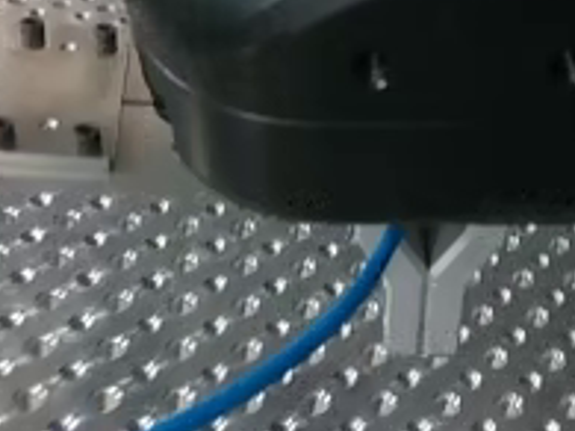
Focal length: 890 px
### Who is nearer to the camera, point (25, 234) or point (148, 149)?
point (25, 234)

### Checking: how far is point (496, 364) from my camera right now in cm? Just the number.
28.6

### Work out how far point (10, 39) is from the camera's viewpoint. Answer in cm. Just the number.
40.4

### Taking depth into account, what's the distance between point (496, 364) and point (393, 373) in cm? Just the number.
3.8

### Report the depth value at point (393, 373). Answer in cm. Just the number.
27.4

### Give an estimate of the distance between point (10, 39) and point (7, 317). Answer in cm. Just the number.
16.8

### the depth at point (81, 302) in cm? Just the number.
28.5

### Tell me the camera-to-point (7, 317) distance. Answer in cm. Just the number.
27.7

